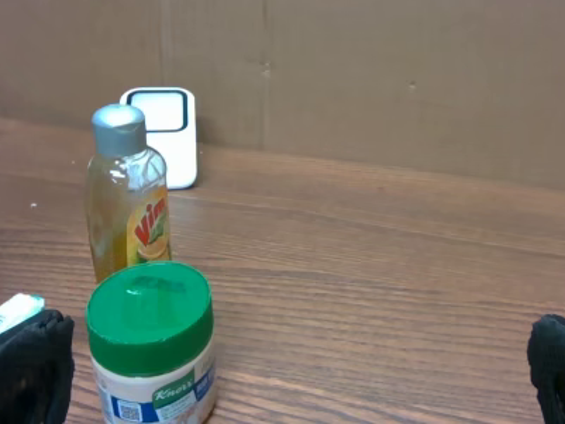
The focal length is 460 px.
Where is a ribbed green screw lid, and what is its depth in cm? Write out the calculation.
Pixel: (151, 302)
Opposite edges: (87, 325), (212, 313)
Apparent size = sqrt((212 - 87)^2 + (325 - 313)^2) = 126 px
Real size ≈ 6.2 cm
Depth = focal length * real size / apparent size = 460 * 6.2 / 126 = 22.6 cm
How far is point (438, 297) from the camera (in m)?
0.388
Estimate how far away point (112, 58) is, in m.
0.643
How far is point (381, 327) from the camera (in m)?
0.353
